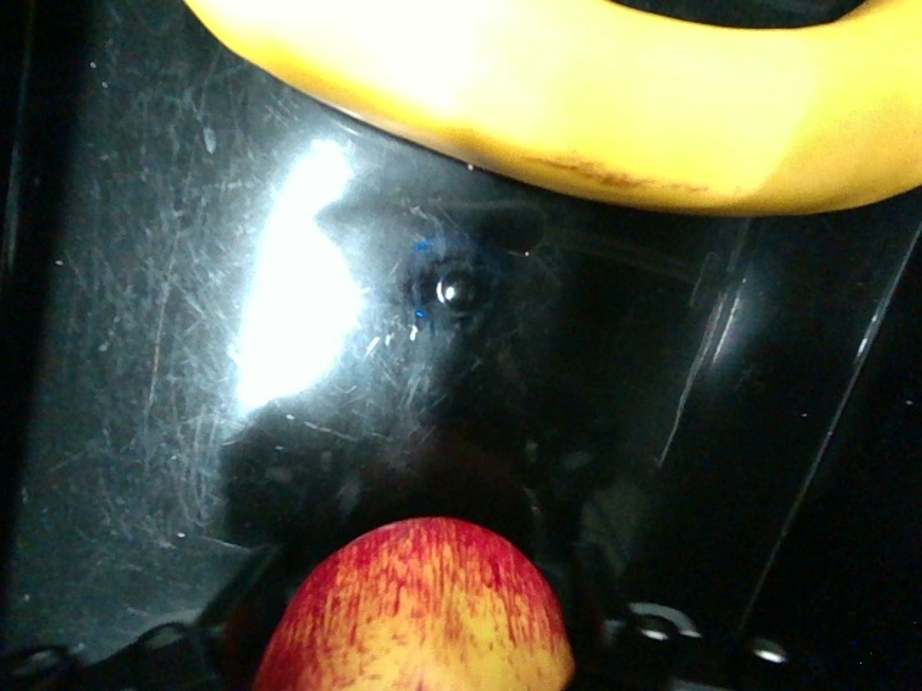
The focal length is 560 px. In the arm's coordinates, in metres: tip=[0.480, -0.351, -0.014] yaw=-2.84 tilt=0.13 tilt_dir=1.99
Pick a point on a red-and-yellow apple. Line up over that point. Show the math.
Red-and-yellow apple: pixel (418, 605)
Where the gripper would land: (430, 562)
Offset right in the image ~ 0.001 m
Offset up in the image ~ 0.027 m (as if seen from straight overhead; perspective puts the point's pixel below the landing spot)
Image right, in the arm's axes = (cos(yaw), sin(yaw)) = (cos(-2.84), sin(-2.84)) = (-0.955, -0.297)
Image up, in the arm's axes = (-sin(yaw), cos(yaw)) = (0.297, -0.955)
Move = offset right * image right + offset up * image up = 0.001 * (-0.955, -0.297) + 0.027 * (0.297, -0.955) = (0.007, -0.026) m
Target = tip + move = (0.480, -0.351) + (0.007, -0.026) = (0.487, -0.377) m
Length of the move = sqrt(0.007**2 + (-0.026)**2) = 0.027 m
Already lined up (within 0.02 m)? 0.027 >= 0.02, so no
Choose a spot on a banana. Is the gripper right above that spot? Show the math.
Banana: pixel (576, 101)
Where the gripper would land: (430, 562)
Offset right in the image ~ 0.031 m
Offset up in the image ~ 0.117 m
Image right, in the arm's axes = (cos(yaw), sin(yaw)) = (cos(-2.84), sin(-2.84)) = (-0.955, -0.297)
Image up, in the arm's axes = (-sin(yaw), cos(yaw)) = (0.297, -0.955)
Move = offset right * image right + offset up * image up = 0.031 * (-0.955, -0.297) + 0.117 * (0.297, -0.955) = (0.005, -0.121) m
Target = tip + move = (0.480, -0.351) + (0.005, -0.121) = (0.485, -0.472) m
Length of the move = sqrt(0.005**2 + (-0.121)**2) = 0.121 m
Lined up (within 0.02 m)? 0.121 >= 0.02, so no
